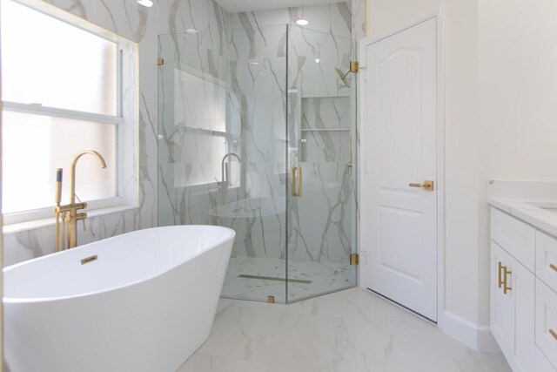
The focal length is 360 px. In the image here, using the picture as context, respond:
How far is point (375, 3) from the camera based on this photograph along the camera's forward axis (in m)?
2.88

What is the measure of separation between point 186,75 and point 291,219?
157 centimetres

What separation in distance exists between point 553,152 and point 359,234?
5.03 ft

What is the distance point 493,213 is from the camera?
1992 mm

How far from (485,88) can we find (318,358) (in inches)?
71.5

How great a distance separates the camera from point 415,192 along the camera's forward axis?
2584 mm

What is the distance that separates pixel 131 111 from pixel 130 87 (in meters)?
0.18

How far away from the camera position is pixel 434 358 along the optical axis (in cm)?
202

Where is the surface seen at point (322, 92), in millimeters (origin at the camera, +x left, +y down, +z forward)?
(-395, -838, 3221)

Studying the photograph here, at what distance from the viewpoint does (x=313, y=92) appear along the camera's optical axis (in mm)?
3211

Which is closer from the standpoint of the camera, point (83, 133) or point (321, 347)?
point (321, 347)

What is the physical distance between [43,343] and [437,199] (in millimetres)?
2255

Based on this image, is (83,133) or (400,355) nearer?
(400,355)

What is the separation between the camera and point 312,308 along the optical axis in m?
2.71

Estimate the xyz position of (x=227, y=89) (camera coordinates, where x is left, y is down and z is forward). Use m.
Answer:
(0.46, -0.88, 3.25)

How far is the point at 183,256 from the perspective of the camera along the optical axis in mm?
2551

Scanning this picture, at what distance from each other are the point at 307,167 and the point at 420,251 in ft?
3.83

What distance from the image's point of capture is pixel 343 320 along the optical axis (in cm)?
251

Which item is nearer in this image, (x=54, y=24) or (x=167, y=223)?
(x=54, y=24)

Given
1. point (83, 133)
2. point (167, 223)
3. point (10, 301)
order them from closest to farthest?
point (10, 301) < point (83, 133) < point (167, 223)

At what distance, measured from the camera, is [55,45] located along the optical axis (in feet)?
7.43

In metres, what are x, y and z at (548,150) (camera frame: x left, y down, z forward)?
(-1.52, -0.20, 2.01)

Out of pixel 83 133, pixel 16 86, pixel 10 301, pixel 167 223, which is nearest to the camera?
pixel 10 301
